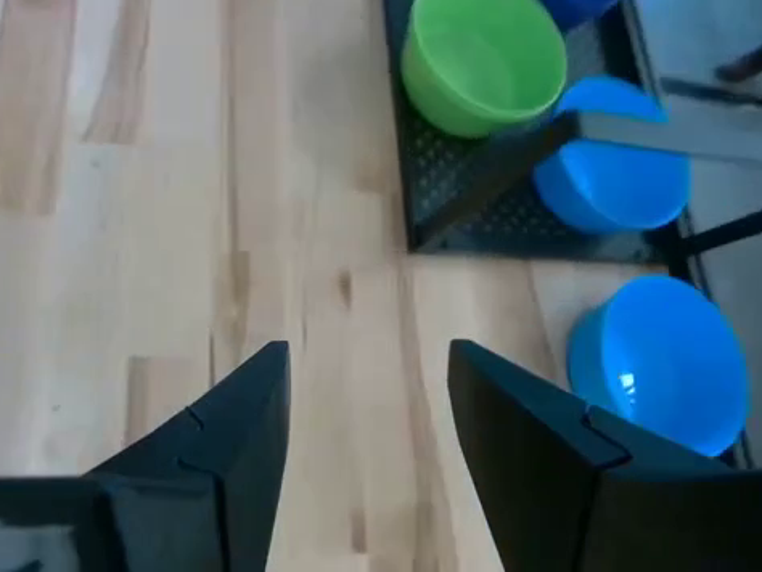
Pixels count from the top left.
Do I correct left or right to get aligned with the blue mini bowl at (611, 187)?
Right, no doubt.
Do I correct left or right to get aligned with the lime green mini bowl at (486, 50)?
Right, no doubt.
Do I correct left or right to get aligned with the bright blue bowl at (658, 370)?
Right, no doubt.
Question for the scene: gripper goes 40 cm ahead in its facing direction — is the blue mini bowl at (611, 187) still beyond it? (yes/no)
No
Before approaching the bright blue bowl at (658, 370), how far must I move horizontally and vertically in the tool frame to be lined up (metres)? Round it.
Shift 0.23 m right and 0.14 m down.
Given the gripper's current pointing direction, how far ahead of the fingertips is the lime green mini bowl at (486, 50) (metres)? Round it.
Roughly 0.35 m.
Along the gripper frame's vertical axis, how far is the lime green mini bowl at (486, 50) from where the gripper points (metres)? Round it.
The gripper should go 0.08 m up.
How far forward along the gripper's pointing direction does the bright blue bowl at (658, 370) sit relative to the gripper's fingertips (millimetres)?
239 mm ahead.
